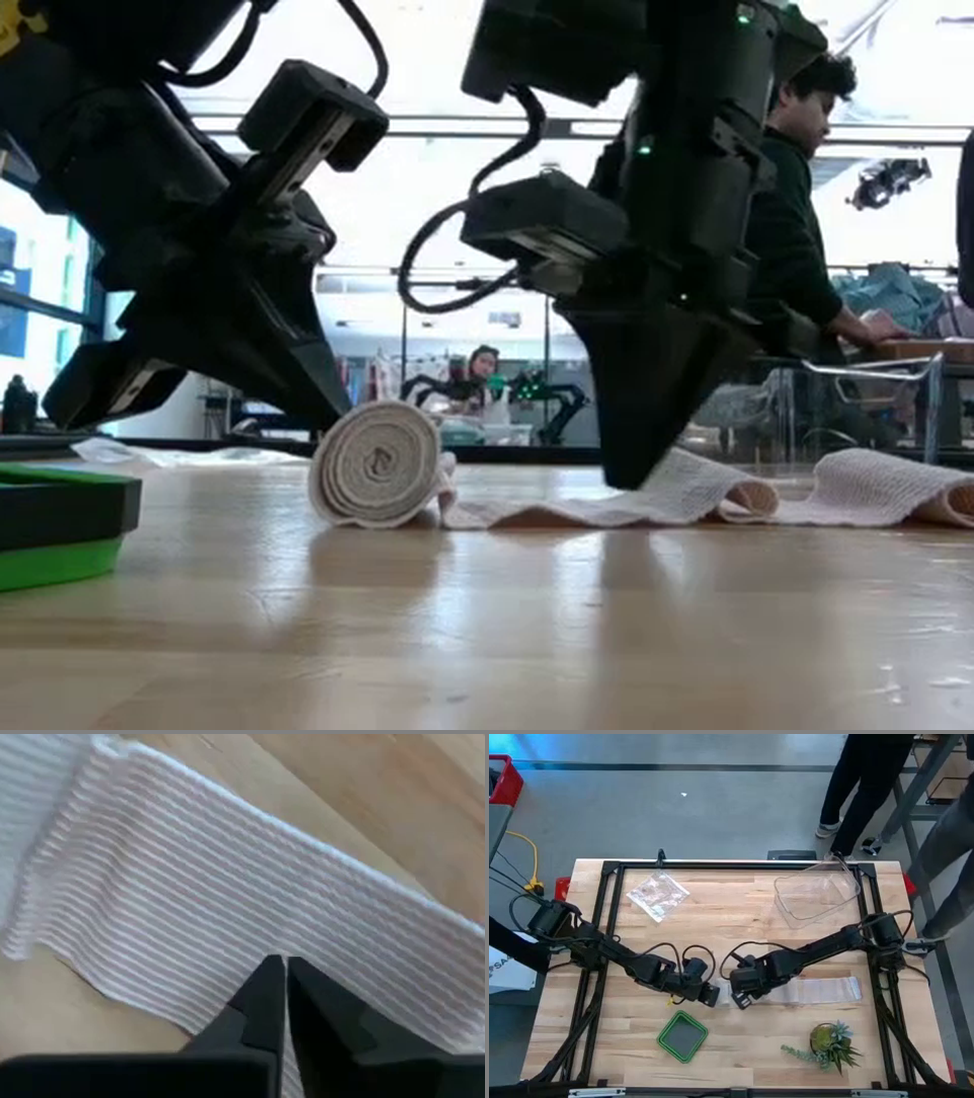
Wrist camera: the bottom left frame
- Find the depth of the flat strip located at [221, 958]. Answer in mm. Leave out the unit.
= 120
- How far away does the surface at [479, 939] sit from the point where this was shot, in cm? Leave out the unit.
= 10.2
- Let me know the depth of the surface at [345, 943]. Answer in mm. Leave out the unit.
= 111
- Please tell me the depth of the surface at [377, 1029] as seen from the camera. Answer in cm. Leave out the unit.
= 6.6
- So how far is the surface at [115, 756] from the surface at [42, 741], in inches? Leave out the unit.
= 0.7
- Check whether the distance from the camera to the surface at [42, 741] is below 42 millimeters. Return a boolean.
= False
